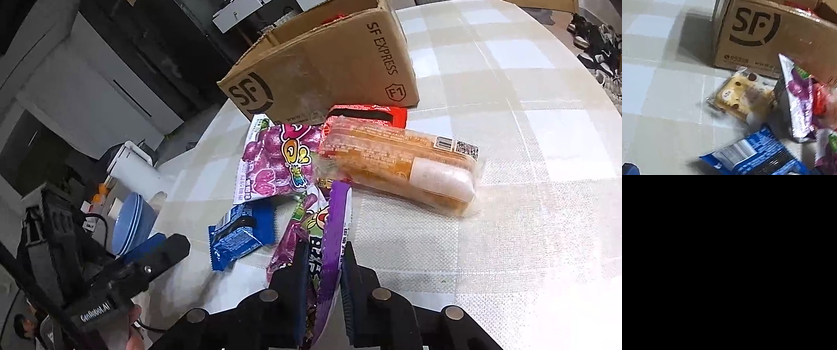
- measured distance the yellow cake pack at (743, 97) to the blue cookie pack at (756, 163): 0.092 meters
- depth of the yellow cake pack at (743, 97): 0.238 meters
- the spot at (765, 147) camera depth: 0.179 meters
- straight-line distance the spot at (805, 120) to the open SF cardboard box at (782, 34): 0.123 meters
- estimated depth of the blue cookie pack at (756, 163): 0.162 meters
